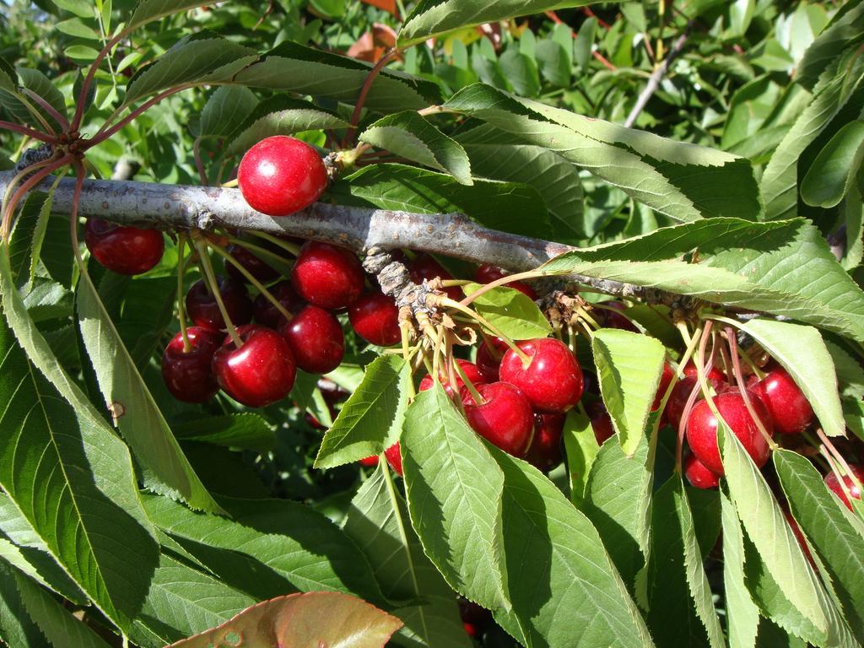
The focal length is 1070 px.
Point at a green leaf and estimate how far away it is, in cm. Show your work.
Location: (625, 156)
Opposite edges: (452, 97), (760, 206)
Span in pixels = sqrt((760 - 452)^2 + (206 - 97)^2) = 327 px
Actual span: about 8.5 cm
Distance = focal length * actual span / span in pixels = 1070 * 8.5 / 327 = 27.8 cm
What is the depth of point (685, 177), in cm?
29.2
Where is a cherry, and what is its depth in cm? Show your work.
Location: (281, 175)
Opposite edges: (238, 180), (326, 171)
Span in pixels = sqrt((326 - 238)^2 + (180 - 171)^2) = 88 px
Actual span: about 2.2 cm
Distance = focal length * actual span / span in pixels = 1070 * 2.2 / 88 = 26.8 cm
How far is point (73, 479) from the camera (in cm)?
25.6
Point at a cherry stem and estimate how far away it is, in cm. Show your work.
Location: (214, 287)
Opposite edges: (194, 232), (238, 348)
Span in pixels = sqrt((238 - 194)^2 + (348 - 232)^2) = 124 px
Actual span: about 3.3 cm
Distance = focal length * actual span / span in pixels = 1070 * 3.3 / 124 = 28.5 cm
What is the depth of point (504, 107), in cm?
27.8
